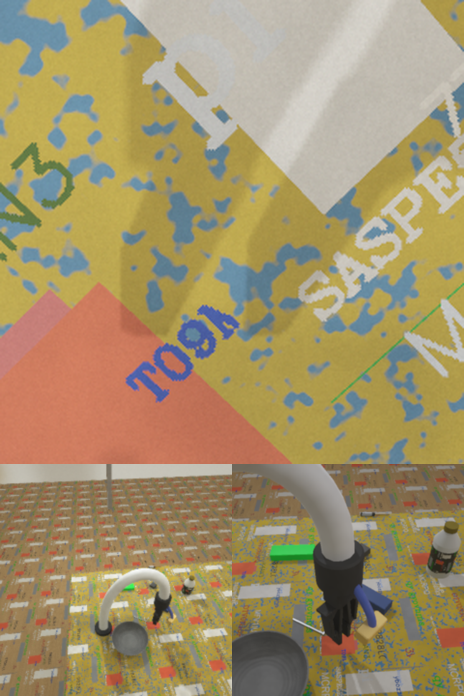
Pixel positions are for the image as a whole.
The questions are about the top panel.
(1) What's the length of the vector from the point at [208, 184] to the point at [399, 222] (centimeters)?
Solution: 4 centimeters
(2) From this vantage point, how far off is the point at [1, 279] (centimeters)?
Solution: 11 centimeters
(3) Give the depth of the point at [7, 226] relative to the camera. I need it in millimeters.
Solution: 111 millimeters
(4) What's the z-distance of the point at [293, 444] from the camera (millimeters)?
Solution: 131 millimeters
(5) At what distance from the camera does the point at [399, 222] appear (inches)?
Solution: 5 inches
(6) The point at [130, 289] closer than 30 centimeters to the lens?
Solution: yes
